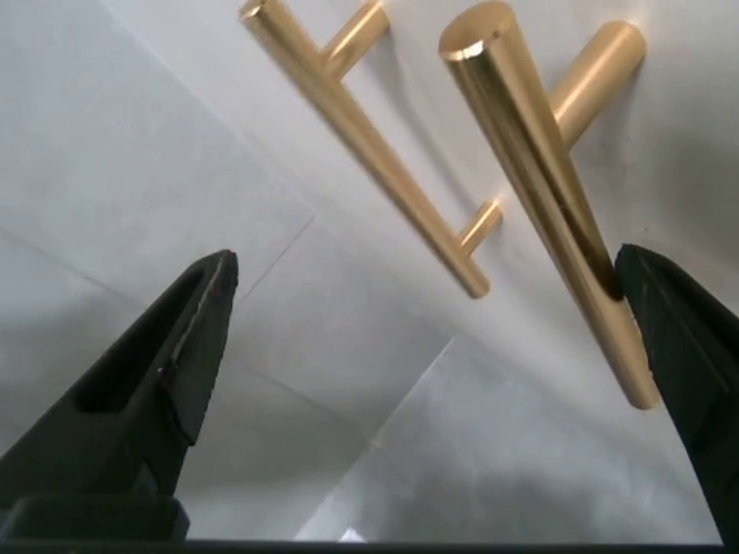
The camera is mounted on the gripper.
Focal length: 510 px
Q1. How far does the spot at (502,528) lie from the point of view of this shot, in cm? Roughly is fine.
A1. ~69 cm.

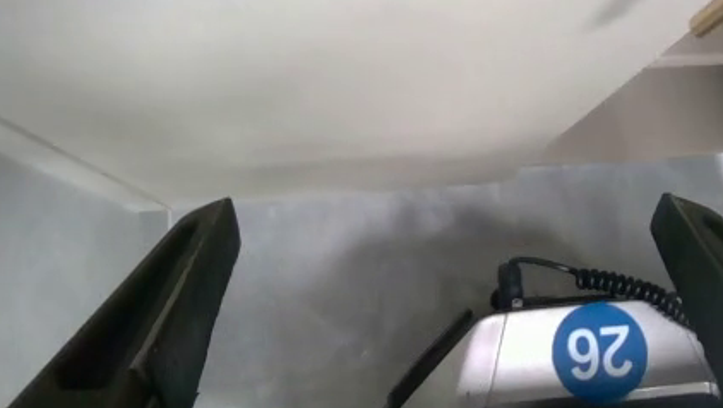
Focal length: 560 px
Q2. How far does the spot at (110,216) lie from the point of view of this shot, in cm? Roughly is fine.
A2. ~58 cm.

